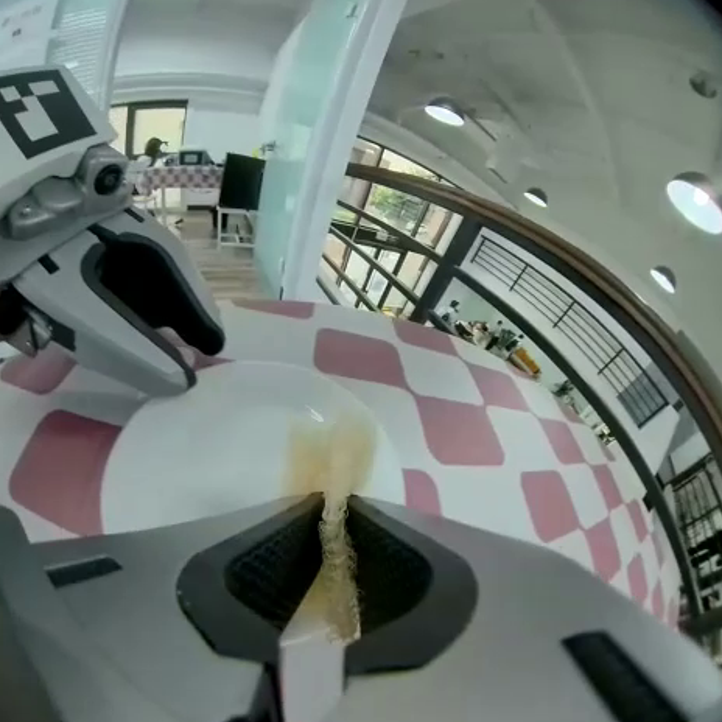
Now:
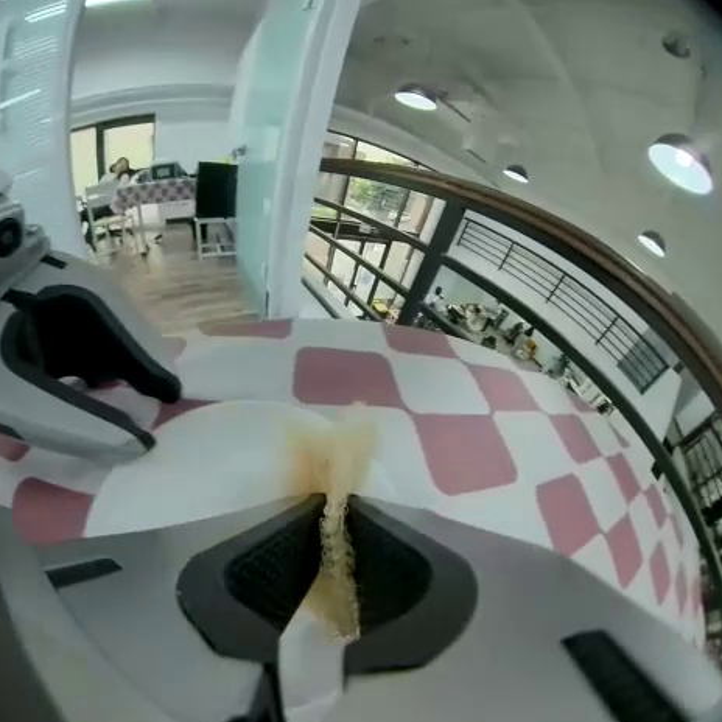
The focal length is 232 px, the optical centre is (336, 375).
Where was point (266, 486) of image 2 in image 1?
[287, 431]
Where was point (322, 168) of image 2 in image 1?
[347, 172]
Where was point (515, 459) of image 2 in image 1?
[503, 446]
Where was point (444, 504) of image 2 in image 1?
[439, 473]
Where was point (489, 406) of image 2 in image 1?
[483, 400]
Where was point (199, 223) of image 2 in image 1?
[221, 212]
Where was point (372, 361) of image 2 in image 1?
[382, 348]
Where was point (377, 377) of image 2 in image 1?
[386, 362]
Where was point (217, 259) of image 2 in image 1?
[234, 249]
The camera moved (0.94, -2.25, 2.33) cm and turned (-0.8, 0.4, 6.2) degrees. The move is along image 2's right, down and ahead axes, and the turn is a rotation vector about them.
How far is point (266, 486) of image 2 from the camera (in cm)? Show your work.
Match in image 1: (287, 431)
Lens distortion: too large to triangulate
Depth by eye ≈ 11.4 cm
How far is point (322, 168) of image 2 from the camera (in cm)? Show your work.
Match in image 1: (347, 172)
Lens distortion: too large to triangulate
Depth by eye ≈ 96.3 cm
